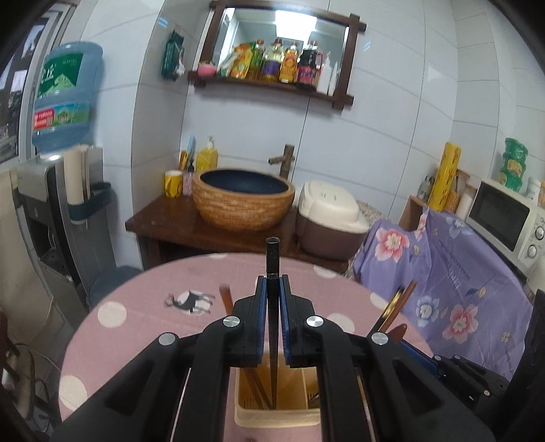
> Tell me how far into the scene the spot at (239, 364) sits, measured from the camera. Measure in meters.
It's roughly 0.065 m from the lens.
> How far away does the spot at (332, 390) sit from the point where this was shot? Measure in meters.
The camera is 0.044 m from the spot at (332, 390).
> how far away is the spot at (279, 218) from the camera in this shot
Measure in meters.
Approximately 0.737 m.
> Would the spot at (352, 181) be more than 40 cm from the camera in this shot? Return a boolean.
true
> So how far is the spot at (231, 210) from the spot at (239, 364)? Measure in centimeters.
The distance is about 59.8 cm.
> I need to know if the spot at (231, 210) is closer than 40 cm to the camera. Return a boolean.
false
